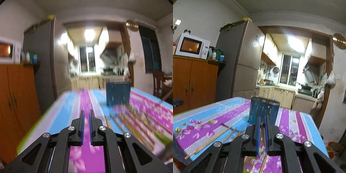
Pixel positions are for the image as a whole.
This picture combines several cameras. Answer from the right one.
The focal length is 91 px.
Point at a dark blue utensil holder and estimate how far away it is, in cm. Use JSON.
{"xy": [263, 110], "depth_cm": 42.6}
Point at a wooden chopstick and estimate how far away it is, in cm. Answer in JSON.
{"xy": [260, 169], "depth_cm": 19.8}
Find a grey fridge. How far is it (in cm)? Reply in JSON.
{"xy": [240, 61], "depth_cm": 105.3}
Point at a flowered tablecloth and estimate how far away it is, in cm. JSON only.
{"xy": [233, 113], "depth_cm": 54.6}
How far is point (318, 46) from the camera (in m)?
1.418
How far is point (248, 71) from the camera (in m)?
1.265
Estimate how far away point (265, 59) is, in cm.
284.7
